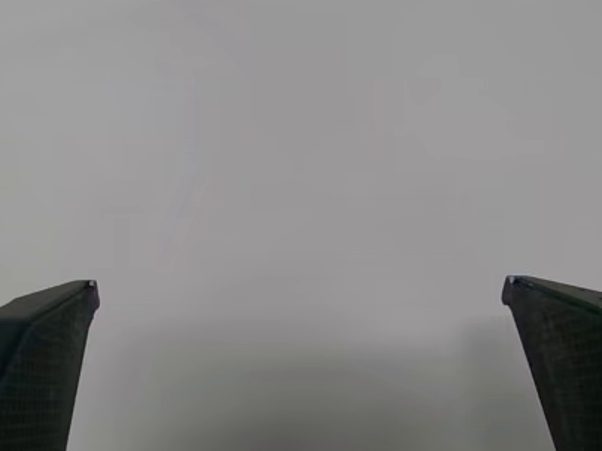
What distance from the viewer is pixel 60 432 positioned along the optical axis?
0.078 m

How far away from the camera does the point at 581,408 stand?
0.083 meters

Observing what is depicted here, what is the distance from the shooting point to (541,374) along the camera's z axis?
0.095 meters

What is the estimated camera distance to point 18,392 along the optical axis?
65 mm

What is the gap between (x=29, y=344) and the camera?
70 millimetres

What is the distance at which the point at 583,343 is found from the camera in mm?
83
